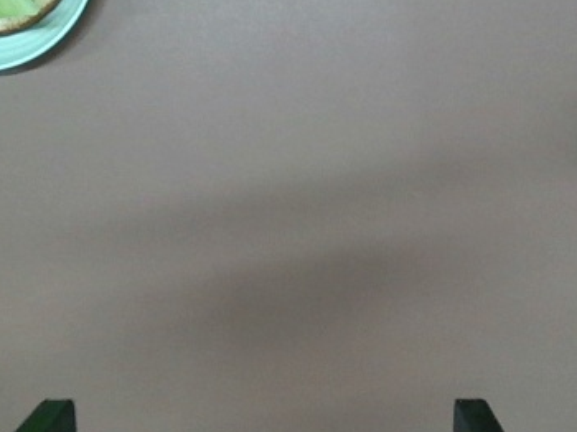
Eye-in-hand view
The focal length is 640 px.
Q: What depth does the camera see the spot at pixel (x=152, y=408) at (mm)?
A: 590
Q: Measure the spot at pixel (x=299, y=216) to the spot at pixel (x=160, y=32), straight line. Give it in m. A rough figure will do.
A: 0.19
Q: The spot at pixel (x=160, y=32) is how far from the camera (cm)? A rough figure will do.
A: 51
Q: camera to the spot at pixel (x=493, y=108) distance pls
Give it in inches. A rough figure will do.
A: 21
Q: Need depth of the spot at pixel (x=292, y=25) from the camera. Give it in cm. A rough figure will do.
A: 51
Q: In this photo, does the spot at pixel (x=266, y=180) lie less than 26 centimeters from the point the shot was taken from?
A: No
